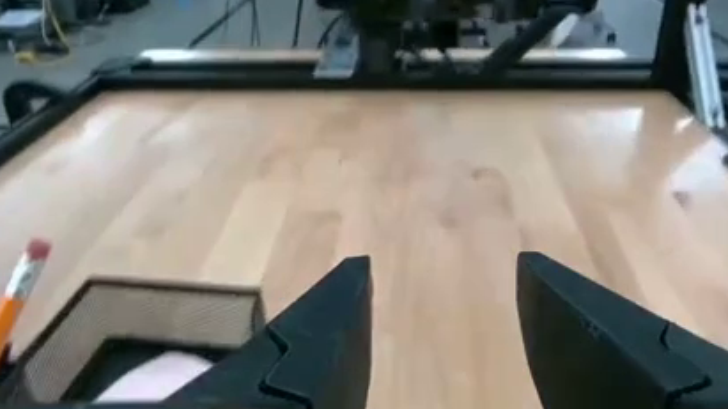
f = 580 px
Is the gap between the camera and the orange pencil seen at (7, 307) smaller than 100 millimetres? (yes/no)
no
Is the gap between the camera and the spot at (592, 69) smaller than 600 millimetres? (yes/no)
no
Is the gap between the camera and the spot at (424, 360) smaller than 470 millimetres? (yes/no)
yes
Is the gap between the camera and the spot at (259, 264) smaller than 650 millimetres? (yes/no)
yes
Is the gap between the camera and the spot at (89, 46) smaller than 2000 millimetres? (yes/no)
no
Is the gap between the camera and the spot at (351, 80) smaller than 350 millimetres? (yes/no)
no
